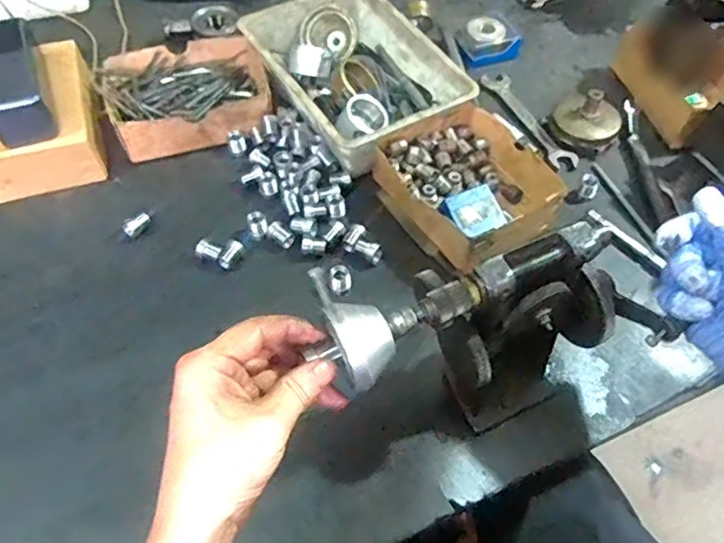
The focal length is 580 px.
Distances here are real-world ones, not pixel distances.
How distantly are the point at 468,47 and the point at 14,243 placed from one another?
22.51 inches

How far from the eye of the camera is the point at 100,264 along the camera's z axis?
0.574 metres

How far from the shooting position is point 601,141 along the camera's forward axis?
0.652 m

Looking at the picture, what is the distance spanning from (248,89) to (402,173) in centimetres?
22.7

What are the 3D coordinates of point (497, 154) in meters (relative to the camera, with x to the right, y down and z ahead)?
(0.146, -0.125, 0.631)

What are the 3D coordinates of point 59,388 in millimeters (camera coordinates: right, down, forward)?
(-253, 99, 493)

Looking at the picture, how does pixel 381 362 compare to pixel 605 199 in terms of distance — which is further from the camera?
pixel 605 199

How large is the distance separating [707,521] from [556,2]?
90.8 centimetres

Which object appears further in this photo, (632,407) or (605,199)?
(605,199)

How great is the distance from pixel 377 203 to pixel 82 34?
0.468 meters

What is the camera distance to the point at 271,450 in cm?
28.6

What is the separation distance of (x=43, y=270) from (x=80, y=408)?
16.3 cm

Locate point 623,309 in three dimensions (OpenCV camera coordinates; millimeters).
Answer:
(192, 28, 423)

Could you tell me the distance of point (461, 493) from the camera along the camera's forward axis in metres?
0.447

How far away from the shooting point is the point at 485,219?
57.4cm

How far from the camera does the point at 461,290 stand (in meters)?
0.353

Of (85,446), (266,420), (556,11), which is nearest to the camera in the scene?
(266,420)

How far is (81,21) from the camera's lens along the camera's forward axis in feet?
2.608

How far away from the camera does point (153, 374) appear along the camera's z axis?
507mm

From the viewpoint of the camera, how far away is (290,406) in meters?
0.301

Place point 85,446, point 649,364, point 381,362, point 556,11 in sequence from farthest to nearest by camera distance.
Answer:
point 556,11 → point 649,364 → point 85,446 → point 381,362

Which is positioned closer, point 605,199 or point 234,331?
point 234,331

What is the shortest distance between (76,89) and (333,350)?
0.485m
